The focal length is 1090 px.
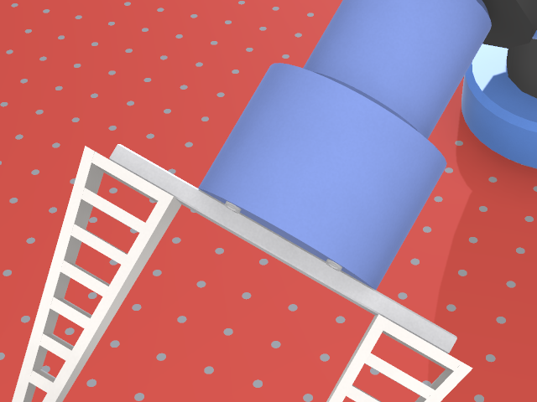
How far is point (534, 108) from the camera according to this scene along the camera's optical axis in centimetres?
65.2

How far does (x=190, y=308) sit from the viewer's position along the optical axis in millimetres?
593

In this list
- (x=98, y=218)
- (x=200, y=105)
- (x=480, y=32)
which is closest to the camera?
(x=480, y=32)

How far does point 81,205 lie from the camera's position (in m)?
0.34

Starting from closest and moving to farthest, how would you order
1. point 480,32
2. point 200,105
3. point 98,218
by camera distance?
1. point 480,32
2. point 98,218
3. point 200,105

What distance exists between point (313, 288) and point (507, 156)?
0.16 meters

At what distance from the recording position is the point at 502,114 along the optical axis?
65.3 centimetres

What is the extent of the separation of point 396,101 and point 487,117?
0.35 m

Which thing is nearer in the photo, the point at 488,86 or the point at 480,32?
the point at 480,32

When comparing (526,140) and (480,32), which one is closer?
(480,32)

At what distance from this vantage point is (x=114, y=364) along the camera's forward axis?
0.57m

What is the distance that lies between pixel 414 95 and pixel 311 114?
0.110ft

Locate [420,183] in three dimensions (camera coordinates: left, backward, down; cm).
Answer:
(-4.5, -32.3, -0.5)

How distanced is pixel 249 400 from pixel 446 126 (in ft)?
0.80

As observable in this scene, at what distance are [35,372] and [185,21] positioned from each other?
49.8cm

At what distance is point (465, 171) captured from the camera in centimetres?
66.6

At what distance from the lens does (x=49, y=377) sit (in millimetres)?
336

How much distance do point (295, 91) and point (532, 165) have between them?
375 millimetres

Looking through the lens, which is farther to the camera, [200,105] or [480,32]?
[200,105]

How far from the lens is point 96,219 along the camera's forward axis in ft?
2.12

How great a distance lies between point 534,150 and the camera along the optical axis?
25.64 inches

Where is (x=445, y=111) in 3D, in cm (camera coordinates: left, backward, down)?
(-11.5, -70.8, -5.8)

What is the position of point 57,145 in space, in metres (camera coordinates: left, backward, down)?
(0.135, -0.697, -0.036)
